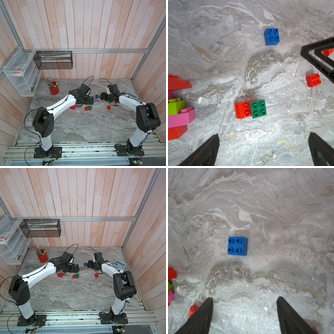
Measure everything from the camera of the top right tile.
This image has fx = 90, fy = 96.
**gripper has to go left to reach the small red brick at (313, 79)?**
no

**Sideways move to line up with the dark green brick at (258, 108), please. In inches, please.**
Best guess: 0.4 in left.

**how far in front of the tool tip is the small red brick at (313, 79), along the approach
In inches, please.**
7.2 in ahead.

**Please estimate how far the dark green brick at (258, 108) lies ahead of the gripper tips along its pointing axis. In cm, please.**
9.2 cm.

